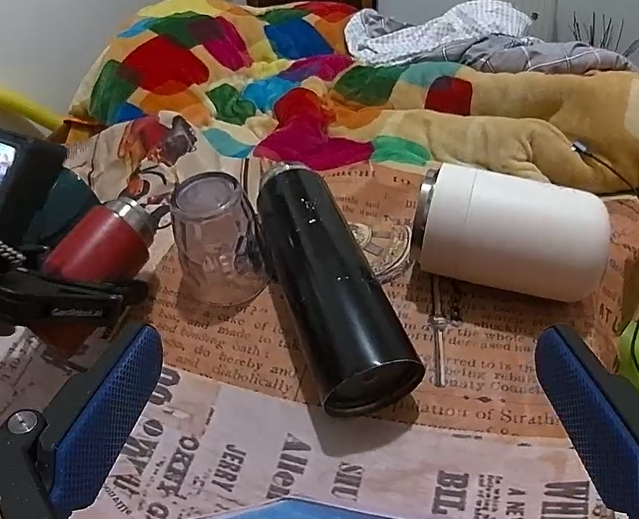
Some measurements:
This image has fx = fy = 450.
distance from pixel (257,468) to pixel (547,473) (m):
0.176
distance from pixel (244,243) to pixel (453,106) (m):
0.523
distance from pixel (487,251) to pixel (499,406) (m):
0.104
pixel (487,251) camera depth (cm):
28.6
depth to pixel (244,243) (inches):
12.7
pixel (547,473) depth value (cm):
22.6
